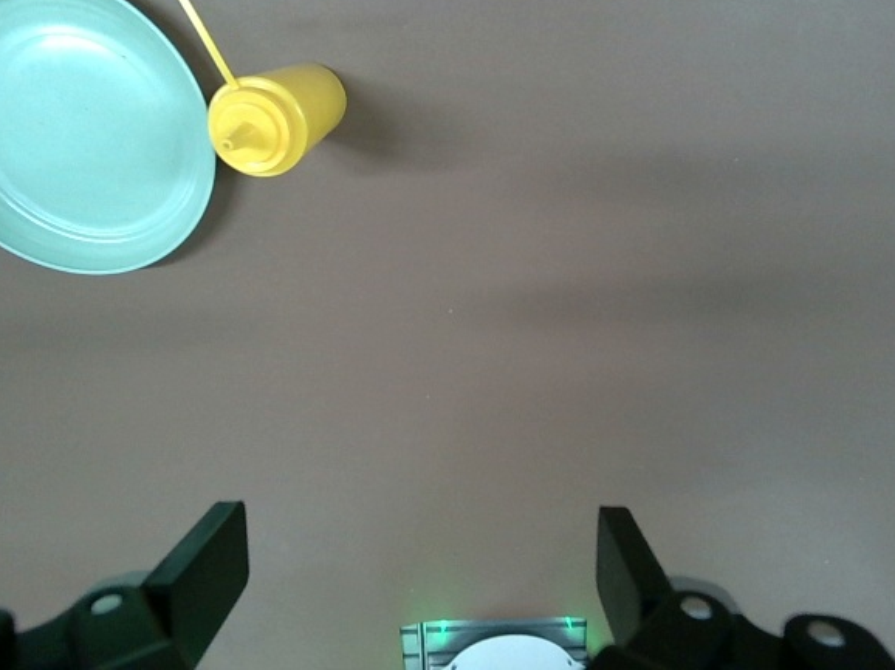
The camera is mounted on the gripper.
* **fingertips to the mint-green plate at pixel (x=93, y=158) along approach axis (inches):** 11
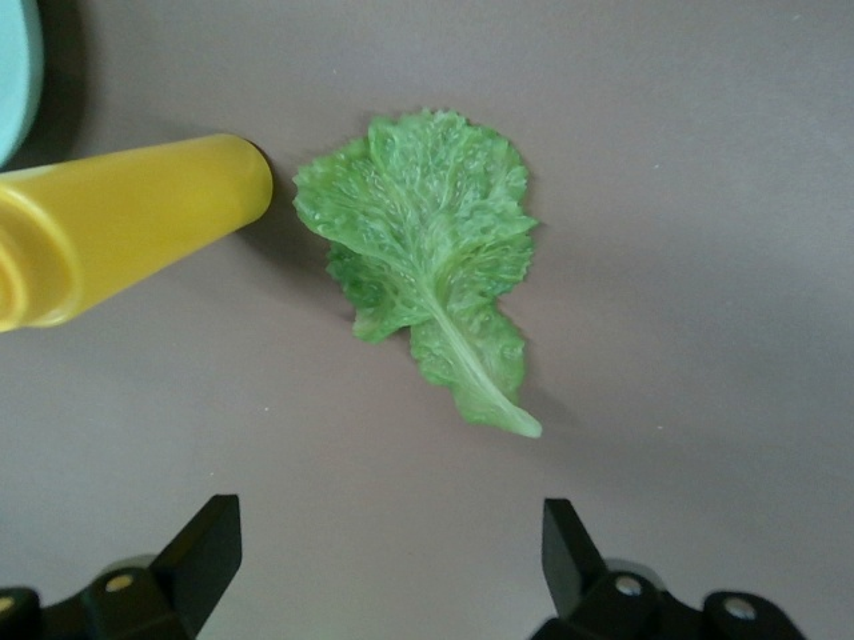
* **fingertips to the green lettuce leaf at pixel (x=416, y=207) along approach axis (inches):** 4
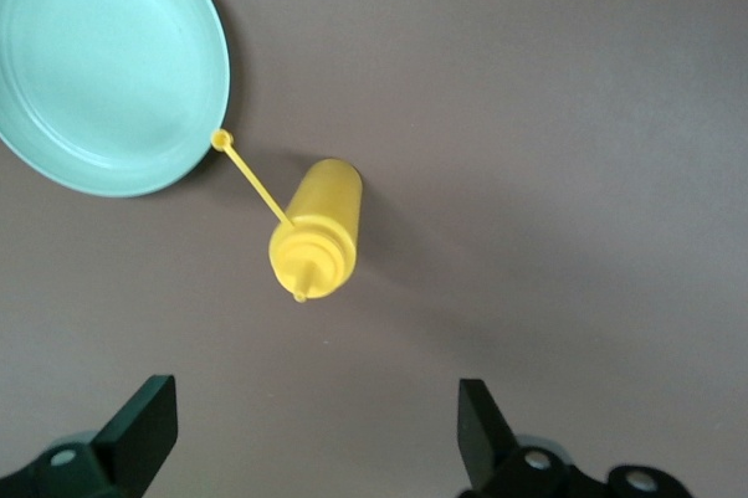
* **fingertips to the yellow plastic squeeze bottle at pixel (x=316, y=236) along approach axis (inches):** 3
